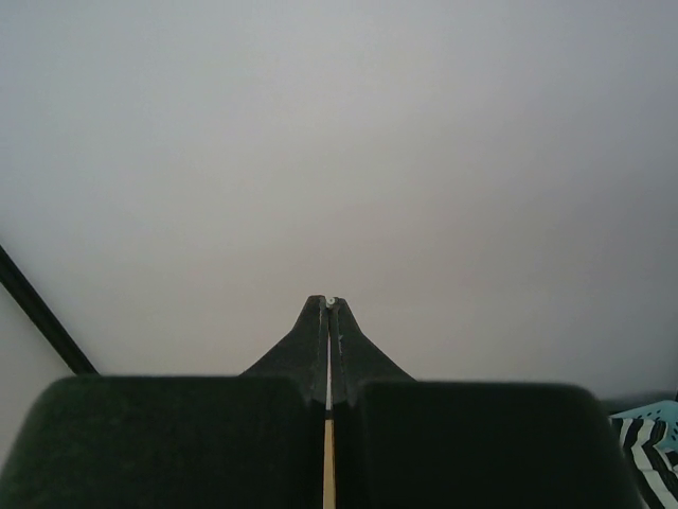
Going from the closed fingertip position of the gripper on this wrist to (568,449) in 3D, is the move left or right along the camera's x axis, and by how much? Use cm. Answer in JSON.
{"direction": "right", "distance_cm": 2.2}

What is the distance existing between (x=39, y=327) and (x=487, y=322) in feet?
3.036

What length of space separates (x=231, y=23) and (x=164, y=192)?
28.3 cm

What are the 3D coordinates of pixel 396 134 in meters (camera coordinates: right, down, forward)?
(0.071, -0.159, 0.537)

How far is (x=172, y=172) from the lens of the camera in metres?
0.638

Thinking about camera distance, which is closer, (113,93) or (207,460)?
(207,460)

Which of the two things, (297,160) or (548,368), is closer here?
(297,160)

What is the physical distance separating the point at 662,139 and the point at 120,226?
2.634 feet

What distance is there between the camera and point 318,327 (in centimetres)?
11.0

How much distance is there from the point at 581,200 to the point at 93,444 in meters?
0.614

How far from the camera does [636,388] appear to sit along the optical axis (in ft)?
2.281

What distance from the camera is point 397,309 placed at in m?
0.699

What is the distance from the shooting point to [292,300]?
28.91 inches

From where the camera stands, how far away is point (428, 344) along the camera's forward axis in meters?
0.731

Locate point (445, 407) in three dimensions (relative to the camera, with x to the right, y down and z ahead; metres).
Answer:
(0.008, 0.012, 0.032)

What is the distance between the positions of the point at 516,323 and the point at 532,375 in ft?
0.410

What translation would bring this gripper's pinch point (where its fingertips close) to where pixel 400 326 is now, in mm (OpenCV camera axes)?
(108, 101, 570)

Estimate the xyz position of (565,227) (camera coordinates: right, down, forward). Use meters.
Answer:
(0.305, -0.041, 0.564)

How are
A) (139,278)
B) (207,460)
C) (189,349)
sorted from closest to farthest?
1. (207,460)
2. (139,278)
3. (189,349)

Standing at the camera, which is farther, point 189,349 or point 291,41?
point 189,349

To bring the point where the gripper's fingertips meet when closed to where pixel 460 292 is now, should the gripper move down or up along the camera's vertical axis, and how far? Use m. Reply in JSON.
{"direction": "down", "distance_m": 0.037}

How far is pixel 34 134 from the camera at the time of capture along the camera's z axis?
2.144 feet

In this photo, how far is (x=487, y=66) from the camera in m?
0.473

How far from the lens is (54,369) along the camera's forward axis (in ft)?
3.035

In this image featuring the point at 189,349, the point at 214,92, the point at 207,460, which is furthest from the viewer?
the point at 189,349

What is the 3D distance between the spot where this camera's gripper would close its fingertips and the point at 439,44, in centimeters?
43.1

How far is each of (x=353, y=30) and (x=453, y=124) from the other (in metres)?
0.164
